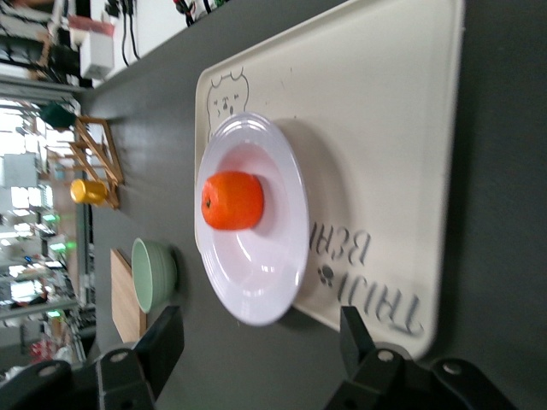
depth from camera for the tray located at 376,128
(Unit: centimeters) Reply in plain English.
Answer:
In camera coordinates, the tray located at 376,128 has a depth of 25.4cm.
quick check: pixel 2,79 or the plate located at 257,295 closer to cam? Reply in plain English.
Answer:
For pixel 2,79 versus the plate located at 257,295, closer to the camera is the plate located at 257,295.
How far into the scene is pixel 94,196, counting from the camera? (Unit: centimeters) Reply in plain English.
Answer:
Pixel 94,196 appears at a camera distance of 94.5cm.
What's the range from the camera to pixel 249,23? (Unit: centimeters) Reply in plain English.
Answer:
Along the camera's viewing axis, pixel 249,23 is 39.2cm out.
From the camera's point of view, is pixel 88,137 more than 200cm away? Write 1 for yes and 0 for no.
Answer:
0
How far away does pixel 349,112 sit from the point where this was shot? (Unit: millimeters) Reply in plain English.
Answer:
Pixel 349,112 has a depth from the camera of 274mm.
